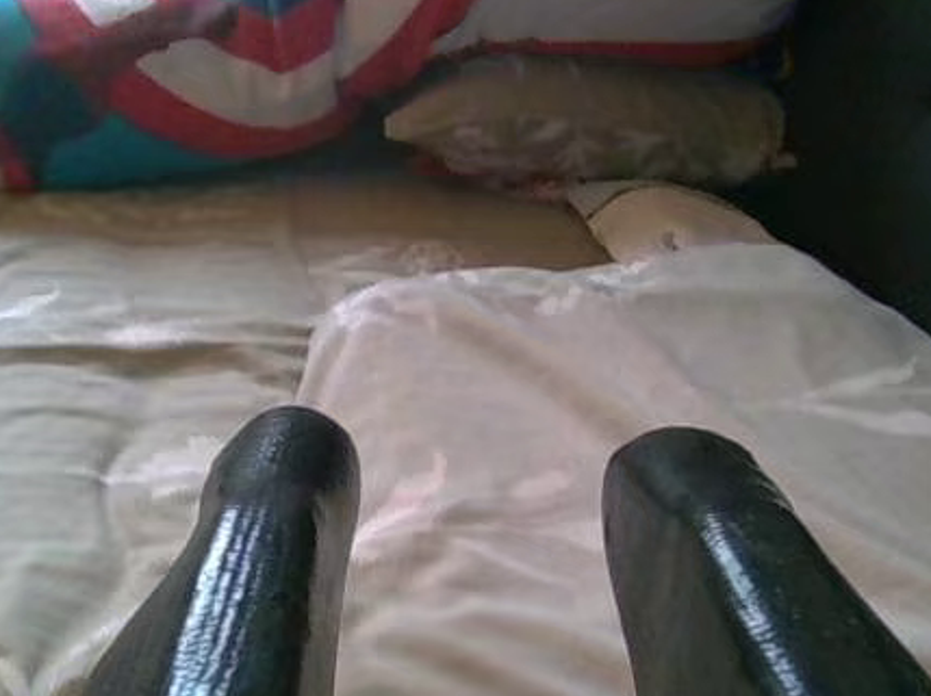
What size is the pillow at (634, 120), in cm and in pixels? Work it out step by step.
Real size ≈ 41.7 cm
Endpoints: (387, 118), (782, 122)
Size in the image = √((782 − 387)² + (122 − 118)²) = 395 px
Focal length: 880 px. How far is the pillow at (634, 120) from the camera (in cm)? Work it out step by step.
Depth = focal length × real size / size in the image = 880 × 41.7 / 395 = 92.9 cm
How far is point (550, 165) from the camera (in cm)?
89.2
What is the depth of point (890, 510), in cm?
37.9
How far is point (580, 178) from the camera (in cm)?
90.2
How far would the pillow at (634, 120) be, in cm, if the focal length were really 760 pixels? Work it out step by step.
Depth = focal length × real size / size in the image = 760 × 41.7 / 395 = 80.2 cm
